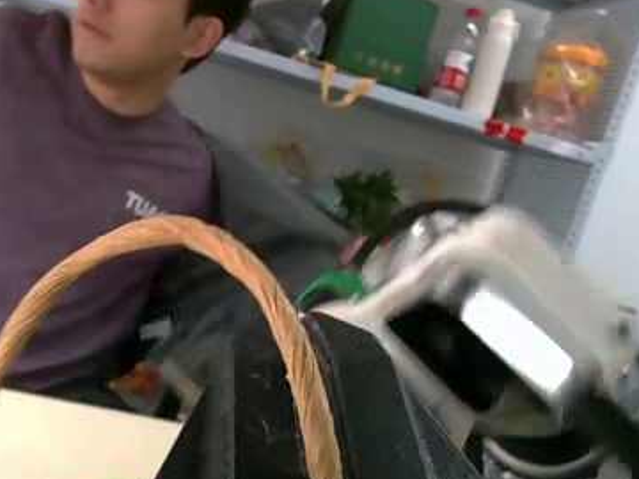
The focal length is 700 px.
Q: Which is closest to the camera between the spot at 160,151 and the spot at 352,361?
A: Looks like the spot at 352,361.
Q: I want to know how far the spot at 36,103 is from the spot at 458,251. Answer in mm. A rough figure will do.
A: It comes to 807 mm.
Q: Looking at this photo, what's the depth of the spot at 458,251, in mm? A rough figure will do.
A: Looks like 163 mm.
